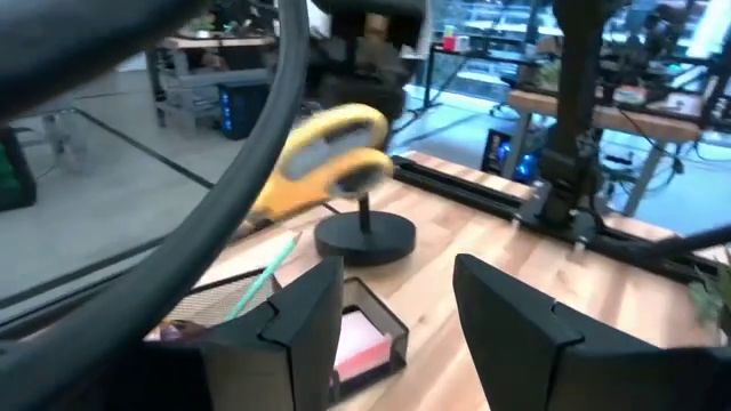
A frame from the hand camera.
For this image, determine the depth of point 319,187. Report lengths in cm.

23

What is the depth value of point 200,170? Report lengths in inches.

110

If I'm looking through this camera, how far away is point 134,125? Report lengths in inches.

141

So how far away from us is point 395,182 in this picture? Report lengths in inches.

32

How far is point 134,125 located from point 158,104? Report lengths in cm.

31

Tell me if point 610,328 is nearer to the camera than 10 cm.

yep

